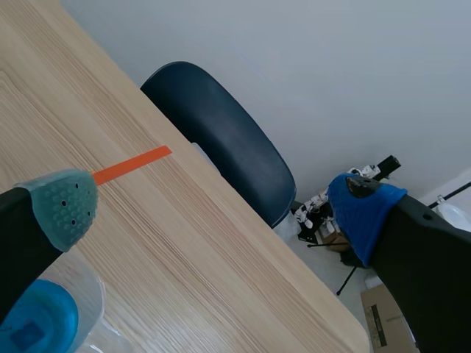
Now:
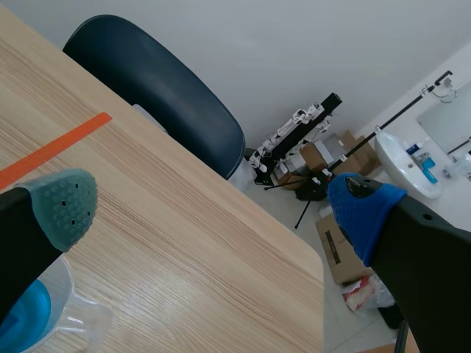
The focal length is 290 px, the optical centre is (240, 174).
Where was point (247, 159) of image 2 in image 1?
[293, 213]
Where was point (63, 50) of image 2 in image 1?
[141, 88]
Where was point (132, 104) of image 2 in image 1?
[191, 142]
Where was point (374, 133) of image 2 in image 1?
[437, 203]
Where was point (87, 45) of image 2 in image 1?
[161, 86]
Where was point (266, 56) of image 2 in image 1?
[324, 112]
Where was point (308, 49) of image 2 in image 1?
[368, 110]
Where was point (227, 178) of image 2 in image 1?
[272, 227]
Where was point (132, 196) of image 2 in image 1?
[176, 229]
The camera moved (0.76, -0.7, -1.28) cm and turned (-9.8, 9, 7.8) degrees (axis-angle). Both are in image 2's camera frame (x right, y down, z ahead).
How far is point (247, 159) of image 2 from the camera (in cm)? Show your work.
Same point in image 1: (293, 213)
Lens distortion: small
With the camera's turn undone = (293, 213) rotated by (9.8, -9, -7.8) degrees = (248, 159)
Parallax in x = 248 - 247 = 1 px, too small to triangulate
Depth by eye: about 204.8 cm
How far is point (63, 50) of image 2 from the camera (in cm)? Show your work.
Same point in image 1: (141, 88)
Lens distortion: small
With the camera's turn undone = (141, 88) rotated by (9.8, -9, -7.8) degrees = (61, 42)
Parallax in y = 42 - 50 = -8 px, too small to triangulate
Depth by eye: about 58.1 cm
